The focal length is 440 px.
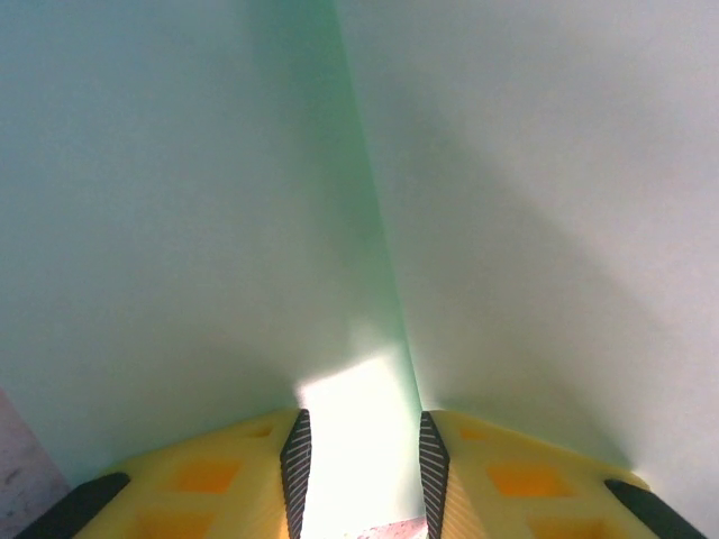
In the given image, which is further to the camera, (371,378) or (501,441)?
(371,378)

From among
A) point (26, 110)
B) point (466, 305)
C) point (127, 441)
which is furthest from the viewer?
point (466, 305)

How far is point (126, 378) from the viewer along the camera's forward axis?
6.4 cm

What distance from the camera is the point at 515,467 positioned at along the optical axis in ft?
0.22

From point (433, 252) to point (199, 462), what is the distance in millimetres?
56

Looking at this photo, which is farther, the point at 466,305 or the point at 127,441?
the point at 466,305

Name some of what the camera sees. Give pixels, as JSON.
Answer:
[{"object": "paper", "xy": [528, 168]}]

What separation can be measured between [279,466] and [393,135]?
2.27 inches

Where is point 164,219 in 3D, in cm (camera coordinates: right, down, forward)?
(-2.7, -0.7, 6.0)

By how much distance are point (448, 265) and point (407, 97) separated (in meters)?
0.03

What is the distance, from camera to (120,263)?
2.28 inches

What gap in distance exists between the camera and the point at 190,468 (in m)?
0.07

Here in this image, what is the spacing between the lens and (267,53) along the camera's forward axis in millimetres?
62

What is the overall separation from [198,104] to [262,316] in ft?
0.12

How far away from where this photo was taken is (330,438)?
0.10 meters

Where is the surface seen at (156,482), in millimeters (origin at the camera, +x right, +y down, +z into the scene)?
(-28, 30, 60)

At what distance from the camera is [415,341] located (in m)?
0.10

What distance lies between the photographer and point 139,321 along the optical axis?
62 millimetres
